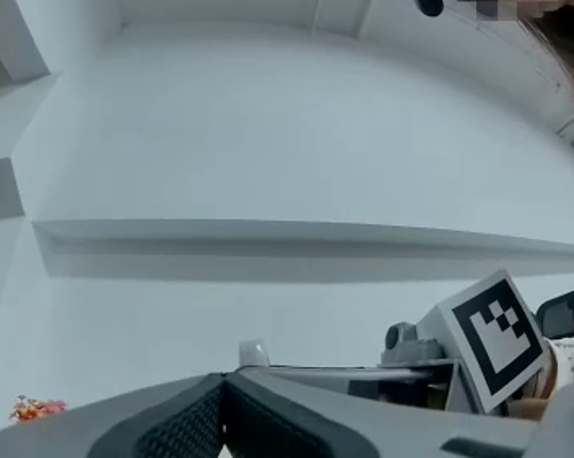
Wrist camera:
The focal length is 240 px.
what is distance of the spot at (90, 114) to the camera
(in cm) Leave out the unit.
80.8
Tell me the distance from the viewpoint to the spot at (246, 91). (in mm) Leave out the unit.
1041
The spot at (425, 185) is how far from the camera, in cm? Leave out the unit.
100.6
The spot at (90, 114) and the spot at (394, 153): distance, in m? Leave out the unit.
1.320
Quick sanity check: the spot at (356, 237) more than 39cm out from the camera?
yes
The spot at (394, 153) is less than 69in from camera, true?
yes
